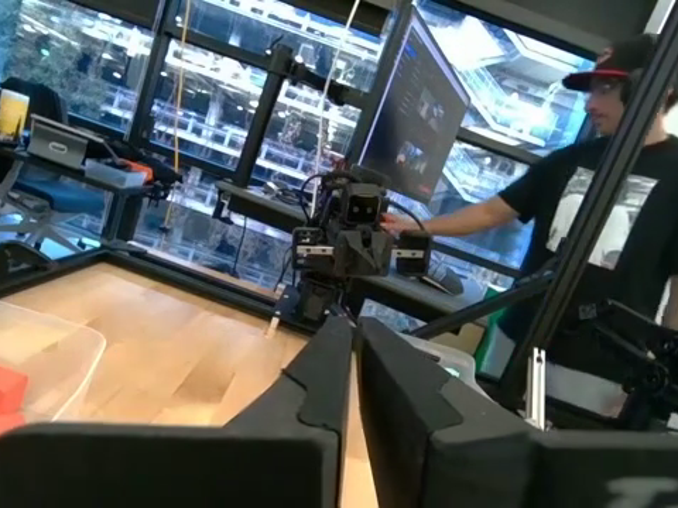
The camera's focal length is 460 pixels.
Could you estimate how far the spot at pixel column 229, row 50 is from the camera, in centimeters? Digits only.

338.6

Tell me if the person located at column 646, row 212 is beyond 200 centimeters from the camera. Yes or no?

no

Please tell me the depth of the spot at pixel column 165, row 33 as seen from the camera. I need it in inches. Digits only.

131.9

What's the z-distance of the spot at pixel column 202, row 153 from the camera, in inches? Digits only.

138.0

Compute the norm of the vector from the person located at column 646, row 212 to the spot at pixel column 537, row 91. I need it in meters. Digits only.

2.942

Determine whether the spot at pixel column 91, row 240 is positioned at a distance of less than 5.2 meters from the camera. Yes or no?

yes

